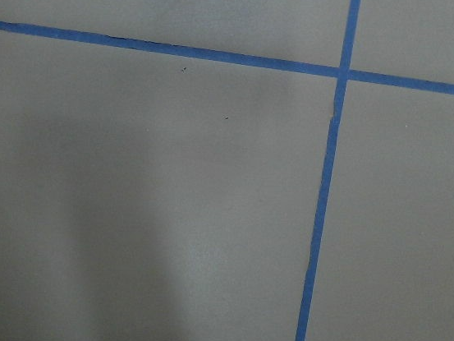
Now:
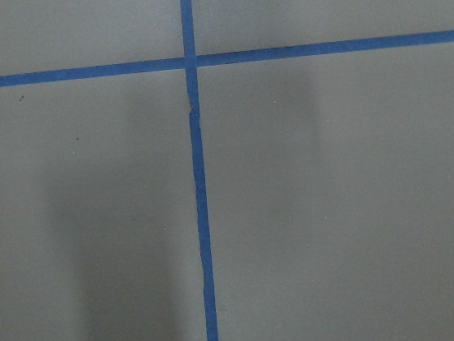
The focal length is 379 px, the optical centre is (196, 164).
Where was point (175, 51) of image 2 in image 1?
[331, 61]
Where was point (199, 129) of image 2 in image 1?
[336, 134]
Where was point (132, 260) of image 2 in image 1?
[250, 235]
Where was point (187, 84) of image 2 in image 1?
[335, 92]
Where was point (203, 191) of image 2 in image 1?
[326, 188]
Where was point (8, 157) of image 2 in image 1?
[159, 120]
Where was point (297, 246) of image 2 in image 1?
[393, 251]
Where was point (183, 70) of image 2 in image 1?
[335, 79]
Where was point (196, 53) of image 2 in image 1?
[350, 67]
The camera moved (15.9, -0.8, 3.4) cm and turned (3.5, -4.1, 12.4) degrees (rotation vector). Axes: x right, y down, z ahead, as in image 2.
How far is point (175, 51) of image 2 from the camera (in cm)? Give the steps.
Same point in image 1: (331, 61)
Lens distortion: small
With the camera's turn undone = (331, 61) rotated by (-3.5, 4.1, -12.4) degrees = (336, 53)
Shift in x = 336 - 175 = 161 px
Pixels from centre = 336 - 196 = 140 px
Depth = (focal length * move right - pixels from centre * move ahead) / shift = (379 * 15.9 - 140 * 3.4) / 161 = (6026.1 - 476) / 161 = 5550.1 / 161 = 34.5 cm
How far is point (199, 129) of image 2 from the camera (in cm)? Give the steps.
Same point in image 1: (336, 134)
Lens distortion: small
With the camera's turn undone = (336, 134) rotated by (-3.5, 4.1, -12.4) degrees = (359, 124)
Shift in x = 359 - 199 = 160 px
Pixels from centre = 359 - 196 = 163 px
Depth = (focal length * move right - pixels from centre * move ahead) / shift = (379 * 15.9 - 163 * 3.4) / 160 = (6026.1 - 554.2) / 160 = 5471.9 / 160 = 34.2 cm
